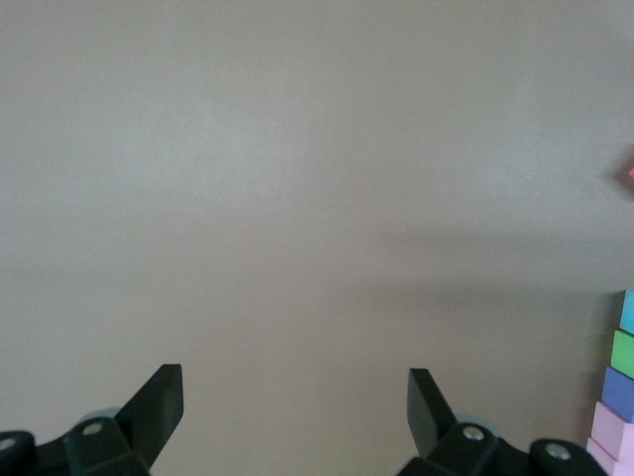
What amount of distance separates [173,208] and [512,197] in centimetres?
51.4

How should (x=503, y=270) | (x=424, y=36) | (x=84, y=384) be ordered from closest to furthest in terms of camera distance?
(x=424, y=36) → (x=503, y=270) → (x=84, y=384)

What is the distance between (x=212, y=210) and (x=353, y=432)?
0.427 meters

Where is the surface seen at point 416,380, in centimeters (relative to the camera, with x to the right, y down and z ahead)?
(3.6, 5.1, 14.1)

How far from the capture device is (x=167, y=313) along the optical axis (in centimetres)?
61.2

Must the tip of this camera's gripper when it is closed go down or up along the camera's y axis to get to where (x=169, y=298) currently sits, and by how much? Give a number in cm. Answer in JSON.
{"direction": "down", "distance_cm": 2.8}

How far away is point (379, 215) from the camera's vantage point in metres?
0.583

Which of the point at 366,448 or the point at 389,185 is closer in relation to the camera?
the point at 389,185

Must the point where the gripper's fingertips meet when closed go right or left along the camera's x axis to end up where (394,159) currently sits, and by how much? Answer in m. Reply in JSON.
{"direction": "right", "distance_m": 0.121}

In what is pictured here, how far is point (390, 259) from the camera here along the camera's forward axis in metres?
0.591

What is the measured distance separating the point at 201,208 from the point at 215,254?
73 millimetres

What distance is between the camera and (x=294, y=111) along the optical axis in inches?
22.23

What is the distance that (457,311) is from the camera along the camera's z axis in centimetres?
60.0

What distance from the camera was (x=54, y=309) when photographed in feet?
2.018

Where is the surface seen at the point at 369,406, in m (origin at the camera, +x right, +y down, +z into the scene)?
(0.080, 0.267, 0.625)

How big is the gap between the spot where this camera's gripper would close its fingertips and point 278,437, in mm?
543

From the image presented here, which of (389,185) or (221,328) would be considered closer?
(389,185)

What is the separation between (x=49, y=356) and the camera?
62.7 cm

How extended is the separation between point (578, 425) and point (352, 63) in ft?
2.211

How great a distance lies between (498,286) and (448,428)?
536 millimetres

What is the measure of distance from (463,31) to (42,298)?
764 mm

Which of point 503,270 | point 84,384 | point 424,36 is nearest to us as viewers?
point 424,36

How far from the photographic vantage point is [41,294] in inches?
24.10

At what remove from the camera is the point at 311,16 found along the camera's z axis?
0.546m

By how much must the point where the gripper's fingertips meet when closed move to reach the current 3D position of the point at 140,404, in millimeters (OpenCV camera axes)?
(-46, -12, -46)

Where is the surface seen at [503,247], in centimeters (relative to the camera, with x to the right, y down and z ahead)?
(28.1, 0.8, 58.4)

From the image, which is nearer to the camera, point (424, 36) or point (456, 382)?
point (424, 36)
